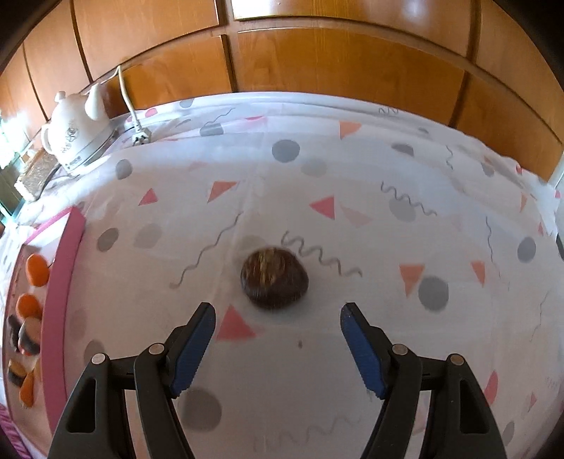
Let's figure out how wide the dark brown round fruit is.
Answer: 4.0 cm
What distance separates the dark brown round fruit from the camera?
Answer: 13.0 cm
